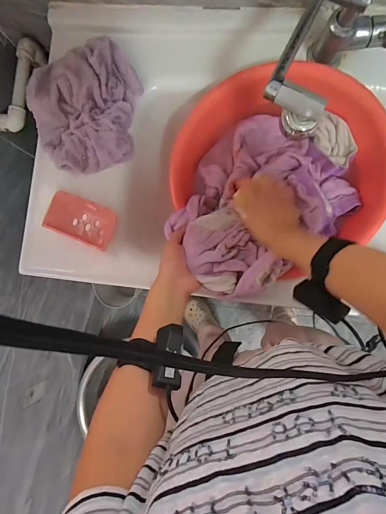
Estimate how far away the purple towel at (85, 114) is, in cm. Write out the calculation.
Endpoints: (87, 40), (87, 174)
Actual span ~ 24.3 cm
Apparent span = 174 - 40 = 134 px
Focal length ~ 320 px
Depth = focal length * actual span / apparent span = 320 * 24.3 / 134 = 58.0 cm
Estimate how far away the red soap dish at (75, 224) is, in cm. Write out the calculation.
Endpoints: (48, 206), (114, 233)
Actual span ~ 12.9 cm
Apparent span = sqrt((114 - 48)**2 + (233 - 206)**2) = 71 px
Depth = focal length * actual span / apparent span = 320 * 12.9 / 71 = 58.1 cm
